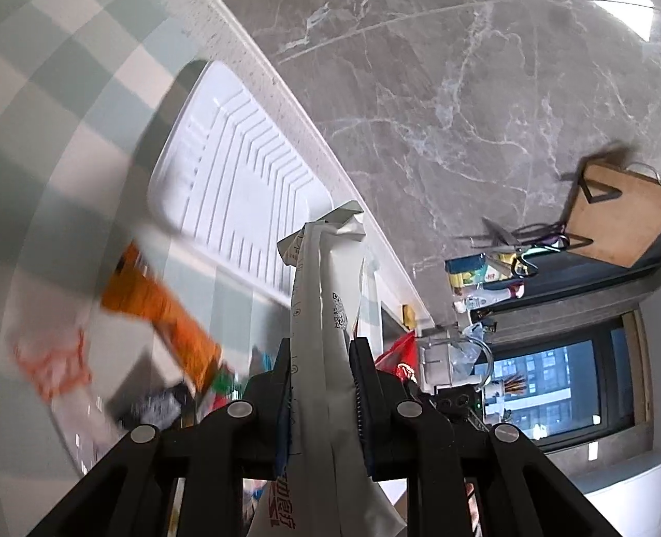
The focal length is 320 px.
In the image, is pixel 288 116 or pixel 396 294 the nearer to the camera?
pixel 288 116

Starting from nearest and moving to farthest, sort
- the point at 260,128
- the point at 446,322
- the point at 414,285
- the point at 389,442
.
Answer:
the point at 389,442
the point at 260,128
the point at 414,285
the point at 446,322

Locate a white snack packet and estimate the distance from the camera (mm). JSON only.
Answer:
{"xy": [328, 349], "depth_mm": 104}

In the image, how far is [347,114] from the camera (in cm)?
43.5

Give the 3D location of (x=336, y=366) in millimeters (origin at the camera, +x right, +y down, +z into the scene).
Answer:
(2, 31, 98)

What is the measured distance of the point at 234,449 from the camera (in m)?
0.062

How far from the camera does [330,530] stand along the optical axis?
66 millimetres

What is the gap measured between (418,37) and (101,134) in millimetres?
363

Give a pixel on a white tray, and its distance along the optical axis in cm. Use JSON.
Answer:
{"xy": [235, 177], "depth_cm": 38.2}

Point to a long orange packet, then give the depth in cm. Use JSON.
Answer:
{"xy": [162, 312], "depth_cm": 23.1}

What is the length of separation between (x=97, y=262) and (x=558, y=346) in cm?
307.0

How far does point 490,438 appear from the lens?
6.1 cm

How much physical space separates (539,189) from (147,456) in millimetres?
749

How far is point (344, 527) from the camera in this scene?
66 mm

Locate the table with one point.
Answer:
[23,141]

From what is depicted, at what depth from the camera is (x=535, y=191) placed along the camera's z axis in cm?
58.6

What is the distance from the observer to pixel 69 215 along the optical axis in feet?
0.547

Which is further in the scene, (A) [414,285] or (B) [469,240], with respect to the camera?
(A) [414,285]

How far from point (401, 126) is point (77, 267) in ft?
1.502

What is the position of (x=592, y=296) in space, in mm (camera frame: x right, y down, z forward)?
(2216, 237, 2031)

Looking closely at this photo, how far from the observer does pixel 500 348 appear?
2.405 meters
